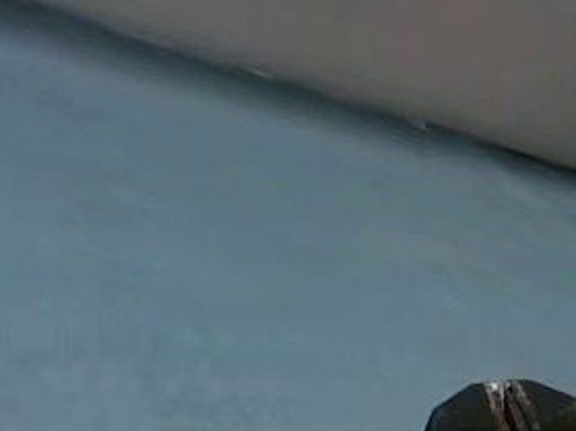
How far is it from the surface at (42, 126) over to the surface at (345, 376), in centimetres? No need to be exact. 18 centimetres
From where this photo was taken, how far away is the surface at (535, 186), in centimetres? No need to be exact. 57 centimetres
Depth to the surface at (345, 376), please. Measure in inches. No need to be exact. 10 inches
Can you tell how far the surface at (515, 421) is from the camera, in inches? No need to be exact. 3 inches
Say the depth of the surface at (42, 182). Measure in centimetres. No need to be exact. 31 centimetres
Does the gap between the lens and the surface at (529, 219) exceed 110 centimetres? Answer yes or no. No
